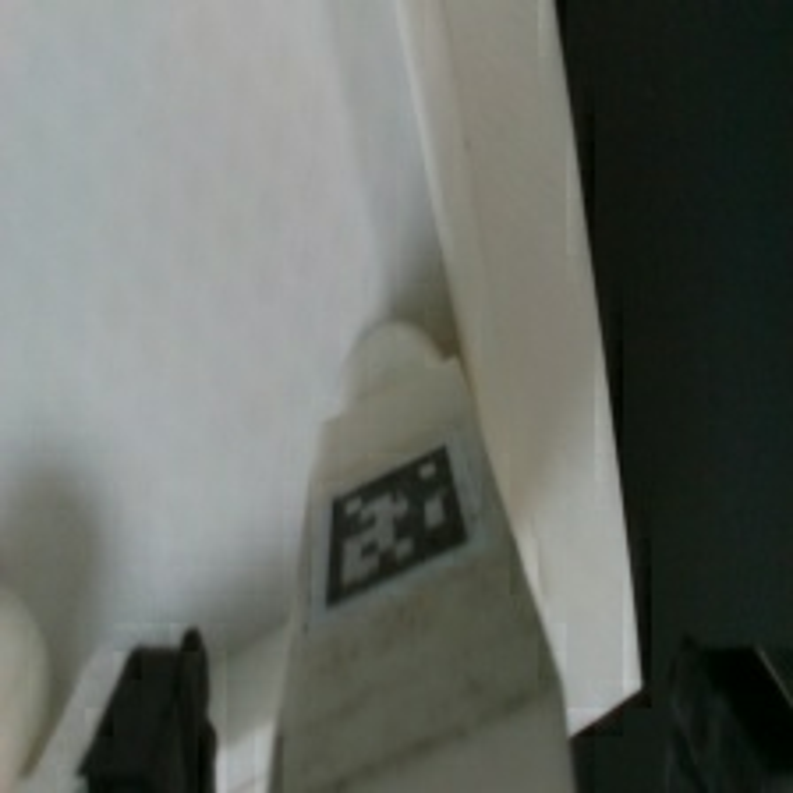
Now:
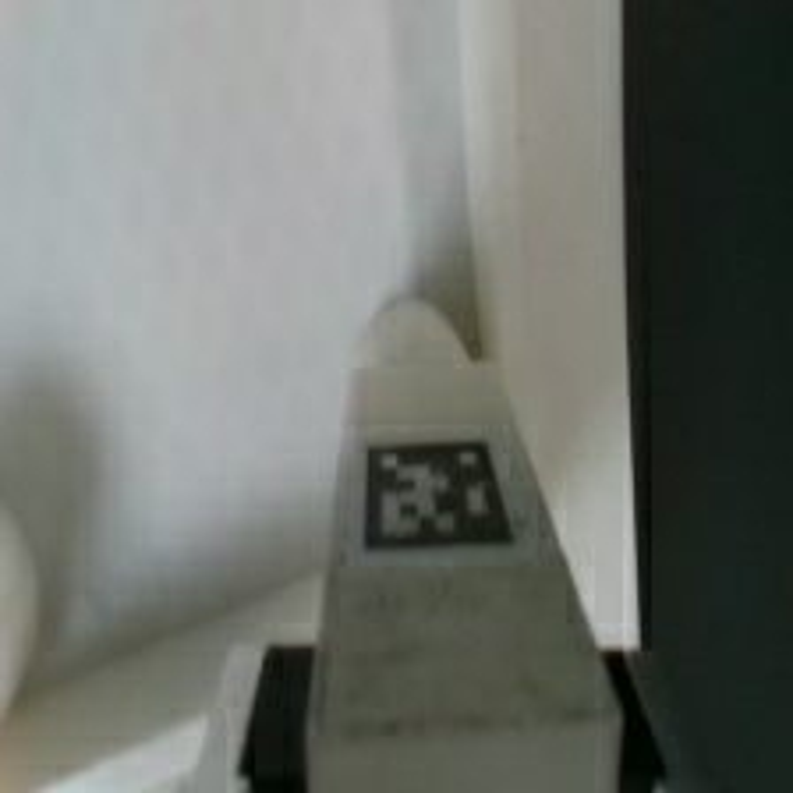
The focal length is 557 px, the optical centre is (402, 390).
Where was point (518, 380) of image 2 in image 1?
[492, 374]
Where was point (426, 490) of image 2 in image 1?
[387, 521]
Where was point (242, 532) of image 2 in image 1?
[255, 596]
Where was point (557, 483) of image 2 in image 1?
[543, 460]
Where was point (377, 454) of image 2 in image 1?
[341, 504]
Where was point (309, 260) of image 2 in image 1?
[288, 320]
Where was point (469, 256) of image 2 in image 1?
[440, 264]
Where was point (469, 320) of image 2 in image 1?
[448, 325]
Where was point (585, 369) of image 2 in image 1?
[558, 342]
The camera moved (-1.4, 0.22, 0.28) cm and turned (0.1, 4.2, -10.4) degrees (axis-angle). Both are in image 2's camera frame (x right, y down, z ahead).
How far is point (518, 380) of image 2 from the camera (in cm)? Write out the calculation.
Same point in image 1: (492, 374)
Lens distortion: small
Corrected for the turn = (492, 374) rotated by (-0.1, -4.2, 10.4) degrees = (452, 388)
Parallax in x = 452 - 518 = -66 px
Pixels from centre = 452 - 402 = 50 px
Depth = (focal length * move right - pixels from centre * move ahead) / parallax = (557 * (-1.4) - 50 * 0.28) / (-66) = (-779.8 - 14) / (-66) = -793.8 / (-66) = 12.0 cm
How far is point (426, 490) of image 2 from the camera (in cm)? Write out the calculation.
Same point in image 1: (387, 521)
Lens distortion: small, but non-square pixels can throw off triangulation
Depth ≈ 7.9 cm
